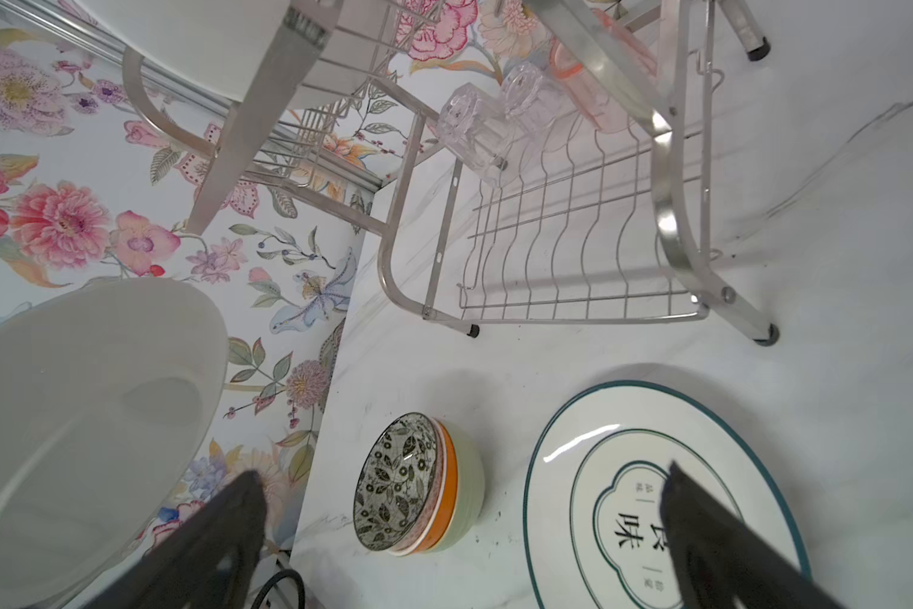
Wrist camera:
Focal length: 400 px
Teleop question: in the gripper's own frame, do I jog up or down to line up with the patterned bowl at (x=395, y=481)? down
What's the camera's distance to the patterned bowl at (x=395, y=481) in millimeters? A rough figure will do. 436
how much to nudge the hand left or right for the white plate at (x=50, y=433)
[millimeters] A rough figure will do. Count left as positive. 178
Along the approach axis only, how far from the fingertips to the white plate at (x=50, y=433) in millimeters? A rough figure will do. 67
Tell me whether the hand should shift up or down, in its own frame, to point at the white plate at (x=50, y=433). down
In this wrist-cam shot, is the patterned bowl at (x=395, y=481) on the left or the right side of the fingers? left
